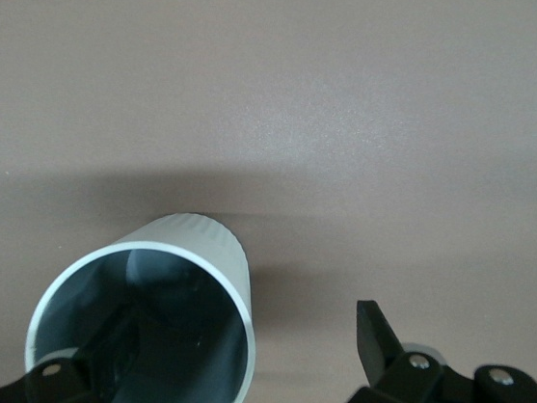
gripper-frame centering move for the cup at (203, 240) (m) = 0.020 to the left, 0.028 up
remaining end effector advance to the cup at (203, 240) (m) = 0.009
